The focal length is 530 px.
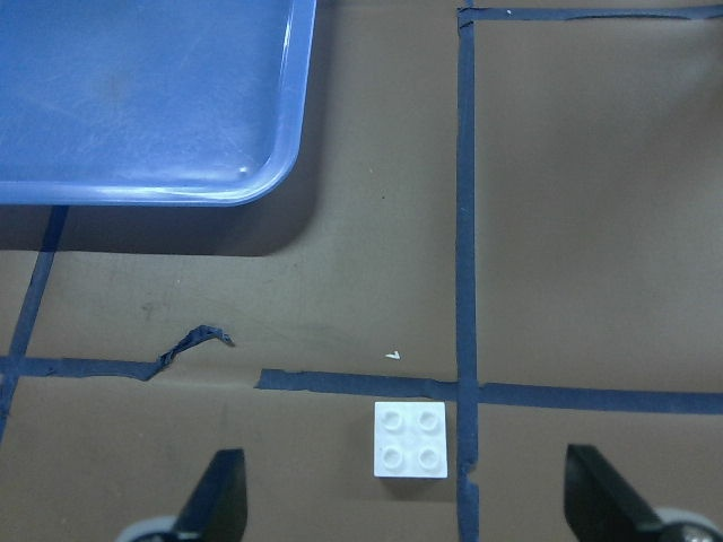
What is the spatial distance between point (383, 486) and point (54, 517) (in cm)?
15.8

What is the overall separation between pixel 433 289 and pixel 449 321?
0.061 ft

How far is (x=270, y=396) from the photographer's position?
0.262m

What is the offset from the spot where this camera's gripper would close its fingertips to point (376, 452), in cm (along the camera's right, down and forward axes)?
(-0.6, 2.1, 6.9)

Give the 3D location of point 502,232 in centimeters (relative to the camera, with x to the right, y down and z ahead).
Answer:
(7.5, -2.1, 28.3)

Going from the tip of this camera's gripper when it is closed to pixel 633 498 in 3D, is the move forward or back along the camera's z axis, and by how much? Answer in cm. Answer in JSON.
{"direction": "back", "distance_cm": 4.5}

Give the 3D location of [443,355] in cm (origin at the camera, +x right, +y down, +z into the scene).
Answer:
(4.0, 4.2, 26.2)

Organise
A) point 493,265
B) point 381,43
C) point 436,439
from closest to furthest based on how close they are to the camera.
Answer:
point 436,439
point 493,265
point 381,43

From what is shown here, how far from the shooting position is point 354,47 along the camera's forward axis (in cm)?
33.7

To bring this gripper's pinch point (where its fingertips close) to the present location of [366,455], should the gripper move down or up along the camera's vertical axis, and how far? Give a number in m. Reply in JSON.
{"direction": "down", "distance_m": 0.030}

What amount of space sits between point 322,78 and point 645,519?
292mm

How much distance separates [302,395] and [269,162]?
0.394 ft

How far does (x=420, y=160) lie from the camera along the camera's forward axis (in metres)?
0.303

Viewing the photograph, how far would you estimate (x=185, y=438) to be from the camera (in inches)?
10.15

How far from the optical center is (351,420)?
0.255 m

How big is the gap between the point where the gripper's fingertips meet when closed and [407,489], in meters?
0.092

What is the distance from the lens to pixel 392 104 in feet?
1.045

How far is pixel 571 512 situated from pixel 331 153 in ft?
0.748

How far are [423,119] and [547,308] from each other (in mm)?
132

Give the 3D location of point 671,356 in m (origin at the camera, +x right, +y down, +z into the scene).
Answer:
(0.149, 0.041, 0.254)

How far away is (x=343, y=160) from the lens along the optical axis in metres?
0.307

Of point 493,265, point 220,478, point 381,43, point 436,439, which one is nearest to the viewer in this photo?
point 220,478

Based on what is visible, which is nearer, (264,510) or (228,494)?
(228,494)

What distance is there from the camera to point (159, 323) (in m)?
0.280

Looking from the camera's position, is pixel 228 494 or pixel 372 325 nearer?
pixel 228 494

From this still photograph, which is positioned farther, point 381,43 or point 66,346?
point 381,43

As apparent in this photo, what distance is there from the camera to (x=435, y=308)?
0.271m
